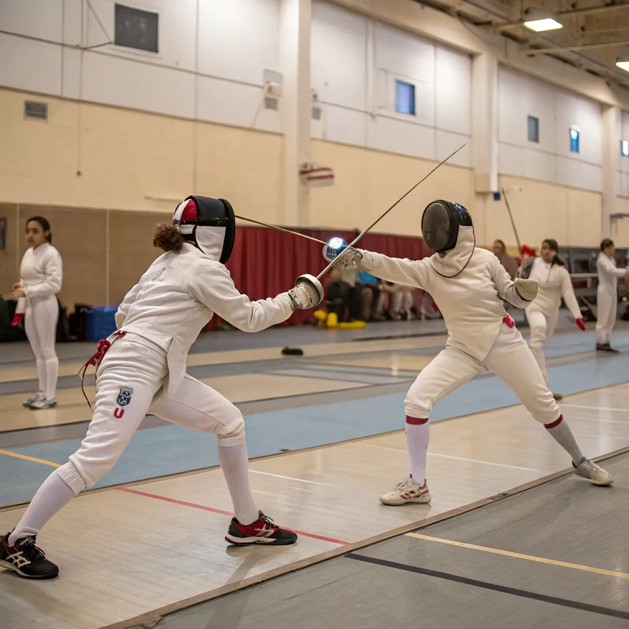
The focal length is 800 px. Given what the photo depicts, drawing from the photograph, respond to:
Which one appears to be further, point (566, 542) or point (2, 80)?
point (2, 80)

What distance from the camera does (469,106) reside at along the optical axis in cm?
1938

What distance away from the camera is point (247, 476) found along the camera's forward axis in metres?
3.00

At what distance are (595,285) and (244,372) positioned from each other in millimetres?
10070

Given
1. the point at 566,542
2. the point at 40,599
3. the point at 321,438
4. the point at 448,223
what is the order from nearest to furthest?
the point at 40,599 < the point at 566,542 < the point at 448,223 < the point at 321,438

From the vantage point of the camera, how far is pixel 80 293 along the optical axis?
1303 centimetres

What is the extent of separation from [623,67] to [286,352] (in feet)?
40.1

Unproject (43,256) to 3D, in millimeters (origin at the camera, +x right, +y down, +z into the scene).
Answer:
(-1997, -428, 5910)

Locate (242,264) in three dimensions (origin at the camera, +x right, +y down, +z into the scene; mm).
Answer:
(-1333, -925, 14797)

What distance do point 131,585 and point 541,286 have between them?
5234mm

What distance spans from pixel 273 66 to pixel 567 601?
45.0ft

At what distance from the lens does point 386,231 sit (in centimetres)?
1734

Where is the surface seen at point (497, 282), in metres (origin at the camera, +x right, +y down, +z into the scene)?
(0.88, -0.15, 3.85)

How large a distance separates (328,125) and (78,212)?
562 cm

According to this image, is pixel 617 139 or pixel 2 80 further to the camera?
pixel 617 139

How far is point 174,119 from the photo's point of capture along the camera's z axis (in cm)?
1359

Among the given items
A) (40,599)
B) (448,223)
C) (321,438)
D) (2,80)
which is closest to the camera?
(40,599)

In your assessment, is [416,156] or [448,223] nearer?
[448,223]

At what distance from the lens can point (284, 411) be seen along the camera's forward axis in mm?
6020

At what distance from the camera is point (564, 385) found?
7.50m

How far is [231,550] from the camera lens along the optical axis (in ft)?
9.83

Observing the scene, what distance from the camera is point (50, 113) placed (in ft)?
39.5

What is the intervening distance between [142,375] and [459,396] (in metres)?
4.48
